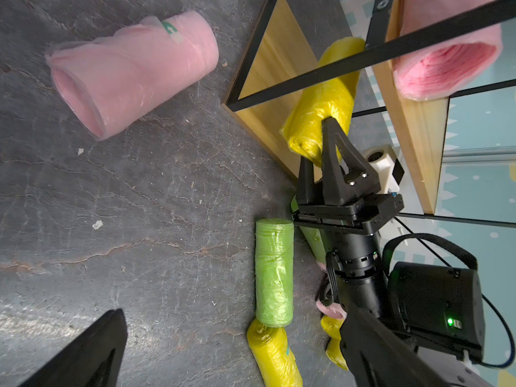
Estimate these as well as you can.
In this photo, the way the yellow roll near [325, 96] must go, left or right, to reach the pink roll near [130, 71] is left.
Moving the green roll near [274, 273] over to the pink roll near [130, 71] requires a horizontal shift in the frame to the left.
Pushing the green roll near [274, 273] to the pink roll near [130, 71] moves it, in depth from the camera, closer
The vertical direction in the picture that takes the green roll near [274, 273] to the yellow roll near [325, 96] is up.
